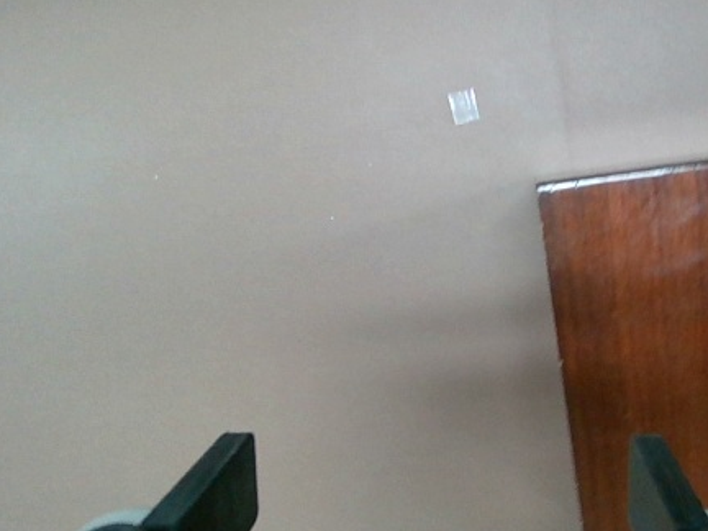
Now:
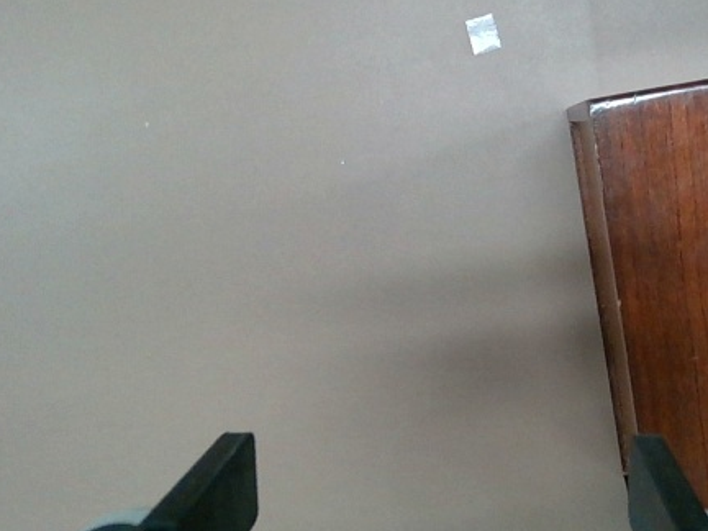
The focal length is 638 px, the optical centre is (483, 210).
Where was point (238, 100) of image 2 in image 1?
[239, 158]
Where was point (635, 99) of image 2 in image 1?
[577, 183]
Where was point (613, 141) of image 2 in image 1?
[557, 220]
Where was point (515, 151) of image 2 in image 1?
[490, 213]
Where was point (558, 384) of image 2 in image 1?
[524, 432]
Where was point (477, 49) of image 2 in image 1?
[458, 120]
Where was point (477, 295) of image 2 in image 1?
[451, 345]
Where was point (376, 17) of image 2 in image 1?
[367, 87]
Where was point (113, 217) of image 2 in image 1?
[120, 260]
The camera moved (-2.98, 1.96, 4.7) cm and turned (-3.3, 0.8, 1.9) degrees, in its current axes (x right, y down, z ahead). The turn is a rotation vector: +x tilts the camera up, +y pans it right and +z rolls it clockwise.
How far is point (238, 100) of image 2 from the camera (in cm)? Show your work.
Same point in image 1: (239, 158)
Lens distortion: small
With the camera's turn undone = (239, 158) rotated by (3.3, -0.8, -1.9) degrees = (225, 129)
Parallax in y = 129 - 100 = 29 px
Pixels from centre = 129 - 210 = -81 px
Depth = (focal length · move down - pixels from centre · move ahead) / parallax = (638 · 1.96 - (-81) · 4.7) / 29 = (1250.48 - (-380.7)) / 29 = 1631.18 / 29 = 56.2 cm
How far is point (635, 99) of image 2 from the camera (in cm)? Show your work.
Same point in image 1: (577, 183)
Lens distortion: small
With the camera's turn undone = (577, 183) rotated by (3.3, -0.8, -1.9) degrees = (567, 143)
Parallax in x = 567 - 635 = -68 px
Pixels from centre = 567 - 483 = 84 px
Depth = (focal length · move right - pixels from centre · move ahead) / parallax = (638 · (-2.98) - 84 · 4.7) / (-68) = (-1901.24 - 394.8) / (-68) = -2296.04 / (-68) = 33.8 cm
